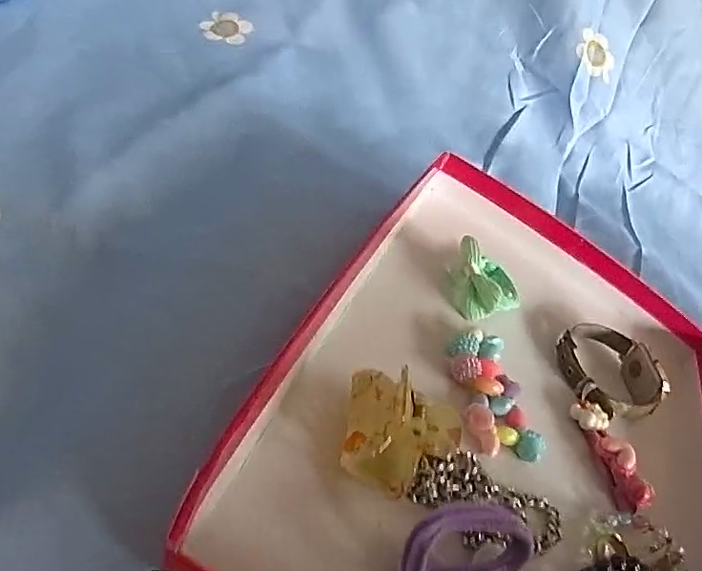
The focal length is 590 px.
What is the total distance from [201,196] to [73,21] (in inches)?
11.28

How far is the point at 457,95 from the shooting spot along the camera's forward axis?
1.604ft

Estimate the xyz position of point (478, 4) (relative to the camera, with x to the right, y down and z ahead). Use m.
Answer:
(0.108, -0.262, 0.486)

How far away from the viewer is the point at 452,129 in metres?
0.479

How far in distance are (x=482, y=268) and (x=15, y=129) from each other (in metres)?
0.278

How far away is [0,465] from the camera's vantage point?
16.2 cm

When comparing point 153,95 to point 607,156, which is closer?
point 153,95

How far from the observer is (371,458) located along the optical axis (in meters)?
0.180

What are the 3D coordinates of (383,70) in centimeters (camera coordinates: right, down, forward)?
(2.6, -18.9, 48.9)

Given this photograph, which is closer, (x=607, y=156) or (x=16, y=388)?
(x=16, y=388)

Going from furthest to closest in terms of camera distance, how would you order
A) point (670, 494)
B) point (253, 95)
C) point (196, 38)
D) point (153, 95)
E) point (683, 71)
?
1. point (683, 71)
2. point (196, 38)
3. point (253, 95)
4. point (153, 95)
5. point (670, 494)

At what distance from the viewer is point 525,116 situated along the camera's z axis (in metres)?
0.494

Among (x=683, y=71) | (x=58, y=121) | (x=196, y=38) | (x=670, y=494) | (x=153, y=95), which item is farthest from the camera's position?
(x=683, y=71)

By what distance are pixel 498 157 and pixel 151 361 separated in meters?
0.351

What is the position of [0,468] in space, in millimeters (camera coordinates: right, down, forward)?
(-116, 52, 161)

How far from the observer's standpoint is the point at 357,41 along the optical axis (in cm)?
49.3

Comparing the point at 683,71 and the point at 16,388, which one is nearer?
the point at 16,388

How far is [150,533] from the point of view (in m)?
0.160

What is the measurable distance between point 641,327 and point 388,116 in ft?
0.837

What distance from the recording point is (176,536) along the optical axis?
12.5 cm

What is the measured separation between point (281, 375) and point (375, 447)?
3.7 cm

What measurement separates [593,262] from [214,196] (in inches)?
8.82

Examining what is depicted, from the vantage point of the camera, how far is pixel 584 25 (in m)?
0.475
